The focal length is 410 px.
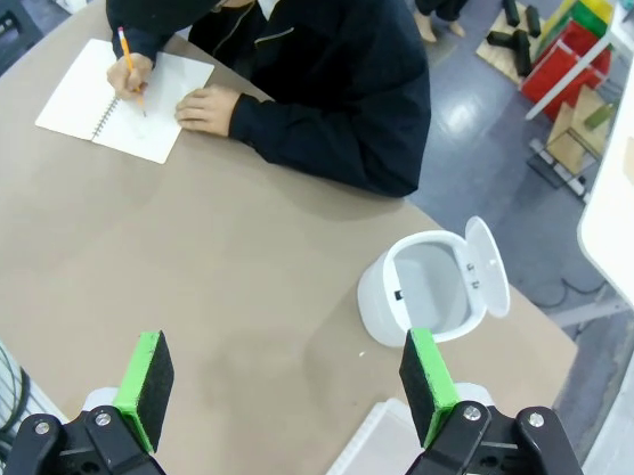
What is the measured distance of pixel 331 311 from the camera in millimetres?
588

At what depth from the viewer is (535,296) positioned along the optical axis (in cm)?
162.6

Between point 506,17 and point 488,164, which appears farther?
point 506,17

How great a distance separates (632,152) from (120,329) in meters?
1.14

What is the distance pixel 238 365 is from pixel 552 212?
1769 millimetres

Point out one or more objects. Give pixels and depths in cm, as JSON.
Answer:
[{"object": "bin", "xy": [431, 289], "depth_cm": 60.7}]

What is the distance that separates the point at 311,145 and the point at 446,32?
6.191ft

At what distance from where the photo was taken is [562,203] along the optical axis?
1804 millimetres

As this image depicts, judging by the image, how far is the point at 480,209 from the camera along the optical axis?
171.9cm

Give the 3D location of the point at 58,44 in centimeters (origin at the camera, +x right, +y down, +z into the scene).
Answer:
(-52.2, -39.0, 65.9)

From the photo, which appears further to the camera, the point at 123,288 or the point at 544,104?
the point at 544,104

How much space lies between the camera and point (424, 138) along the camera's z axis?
1.942ft

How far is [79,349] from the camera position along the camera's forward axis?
0.52m

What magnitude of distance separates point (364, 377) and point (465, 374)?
16.3 cm

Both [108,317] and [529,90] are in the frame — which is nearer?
[108,317]

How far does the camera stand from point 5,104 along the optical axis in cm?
60.8

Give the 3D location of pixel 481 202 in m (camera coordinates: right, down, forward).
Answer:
(0.725, -0.157, 1.730)

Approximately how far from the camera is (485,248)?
16.38 inches
